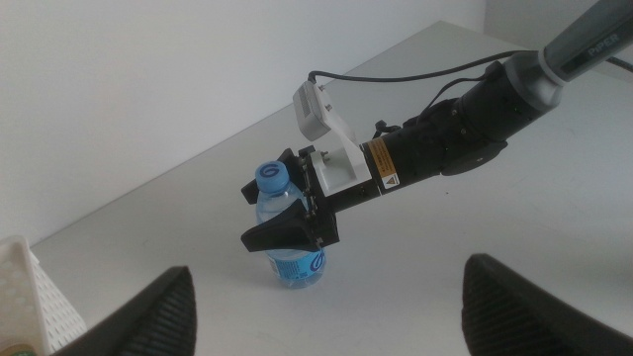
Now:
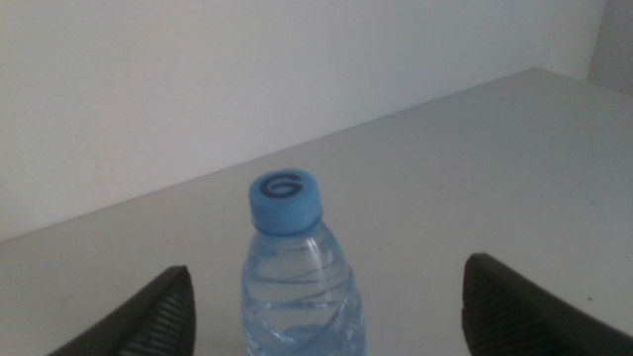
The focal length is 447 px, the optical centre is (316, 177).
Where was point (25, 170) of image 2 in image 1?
[94, 166]
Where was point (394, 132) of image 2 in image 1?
[337, 92]
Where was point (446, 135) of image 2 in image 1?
[374, 90]
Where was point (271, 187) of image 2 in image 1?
[265, 172]
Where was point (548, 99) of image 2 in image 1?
[448, 47]
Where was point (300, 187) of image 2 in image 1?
[278, 170]
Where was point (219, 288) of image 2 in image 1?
[238, 220]
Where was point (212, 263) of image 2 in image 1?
[230, 206]
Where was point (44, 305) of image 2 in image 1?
[134, 246]
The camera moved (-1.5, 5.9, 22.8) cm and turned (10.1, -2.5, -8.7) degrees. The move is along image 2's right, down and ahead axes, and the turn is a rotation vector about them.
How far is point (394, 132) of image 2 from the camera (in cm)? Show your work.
Same point in image 1: (337, 92)
Lens distortion: small
Without the rotation = (337, 92) rotated by (-10.1, 2.5, 8.7) degrees = (363, 177)
Parallax in y = 177 - 132 = 45 px
Pixels from centre = 177 - 177 = 0 px
Depth = (focal length * move down - pixels from centre * move ahead) / parallax = (447 * 5.9 - 0 * 22.8) / 45 = (2637.3 - 0) / 45 = 2637.3 / 45 = 58.6 cm
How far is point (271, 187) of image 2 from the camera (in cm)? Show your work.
Same point in image 1: (265, 172)
Lens distortion: small
Without the rotation = (265, 172) rotated by (-10.1, 2.5, 8.7) degrees = (279, 245)
Parallax in y = 245 - 187 = 58 px
Pixels from centre = 245 - 177 = 68 px
Depth = (focal length * move down - pixels from centre * move ahead) / parallax = (447 * 5.9 - 68 * 22.8) / 58 = (2637.3 - 1550.4) / 58 = 1086.9 / 58 = 18.7 cm
